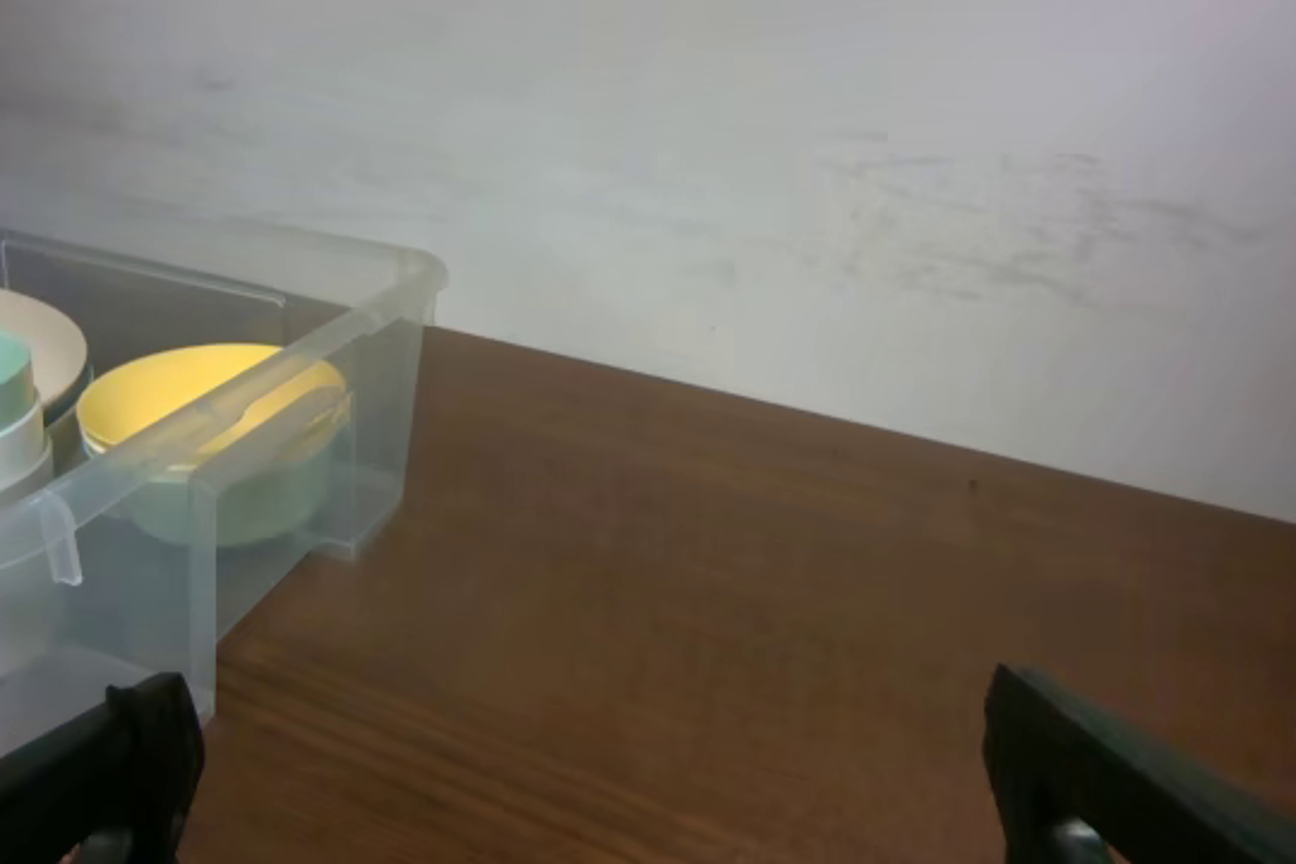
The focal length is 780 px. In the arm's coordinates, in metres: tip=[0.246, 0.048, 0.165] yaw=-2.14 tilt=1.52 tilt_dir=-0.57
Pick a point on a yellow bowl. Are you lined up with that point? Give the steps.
Yellow bowl: at (166, 380)
Going straight down, the gripper lands: below the image
Error right in the image ≈ -0.204 m
Error up in the image ≈ 0.303 m
Image right, in the arm's axes = (cos(yaw), sin(yaw)) = (cos(-2.14), sin(-2.14)) = (-0.539, -0.842)
Image up, in the arm's axes = (-sin(yaw), cos(yaw)) = (0.842, -0.539)
Move = error right · image right + error up · image up = -0.204 · (-0.539, -0.842) + 0.303 · (0.842, -0.539) = (0.365, 0.008) m
New position = tip + move = (0.246, 0.048) + (0.365, 0.008) = (0.611, 0.056) m
Length of the move = √(0.365² + 0.008²) = 0.365 m
Lined up (within 0.02 m)? 0.365 ≥ 0.02, so no
